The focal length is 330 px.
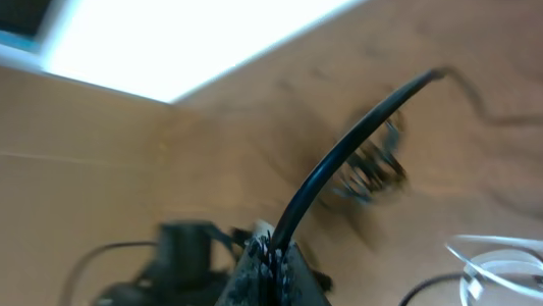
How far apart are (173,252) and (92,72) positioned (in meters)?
0.712

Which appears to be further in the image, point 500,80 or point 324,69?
point 324,69

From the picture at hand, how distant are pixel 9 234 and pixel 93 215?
0.184 meters

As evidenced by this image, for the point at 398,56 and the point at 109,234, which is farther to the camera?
the point at 109,234

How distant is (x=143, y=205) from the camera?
0.986m

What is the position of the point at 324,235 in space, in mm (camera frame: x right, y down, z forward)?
(90, 140, 569)

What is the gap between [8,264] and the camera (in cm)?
75.6

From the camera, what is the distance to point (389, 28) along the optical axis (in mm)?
532

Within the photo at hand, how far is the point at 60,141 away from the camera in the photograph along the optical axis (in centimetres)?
86.1

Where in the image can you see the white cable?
(512, 264)

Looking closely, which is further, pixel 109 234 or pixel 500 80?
pixel 109 234

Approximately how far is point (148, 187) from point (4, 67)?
0.474 metres

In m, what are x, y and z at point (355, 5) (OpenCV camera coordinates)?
(0.149, -0.263, 0.589)

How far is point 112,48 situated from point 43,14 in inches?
5.79

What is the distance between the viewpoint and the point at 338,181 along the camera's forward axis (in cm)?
56.3

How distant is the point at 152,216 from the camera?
3.282 ft

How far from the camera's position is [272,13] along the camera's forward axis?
24.81 inches

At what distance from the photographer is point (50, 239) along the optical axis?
2.680 feet
